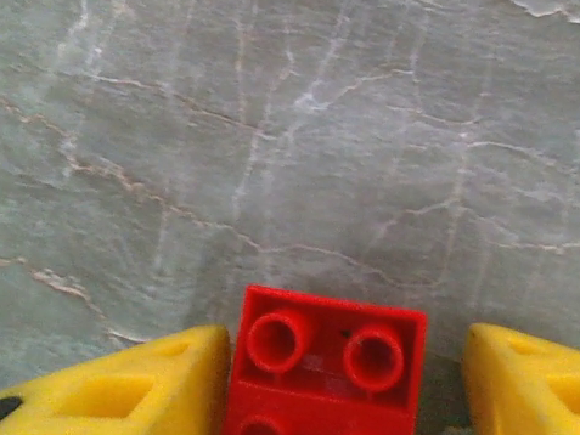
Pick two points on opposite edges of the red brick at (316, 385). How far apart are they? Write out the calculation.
True size ≈ 3.0 cm
Edges: (231, 374), (418, 400)
Size in the image = √((418 - 231)² + (400 - 374)²) = 189 px
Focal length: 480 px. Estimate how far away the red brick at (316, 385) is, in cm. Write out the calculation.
Distance = focal length · true size / size in the image = 480 · 3.0 / 189 = 7.6 cm
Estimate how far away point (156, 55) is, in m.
0.113
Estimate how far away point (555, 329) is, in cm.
9.3
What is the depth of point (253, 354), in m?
0.075
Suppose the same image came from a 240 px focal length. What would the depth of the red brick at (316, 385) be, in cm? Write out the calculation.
Distance = focal length · true size / size in the image = 240 · 3.0 / 189 = 3.8 cm
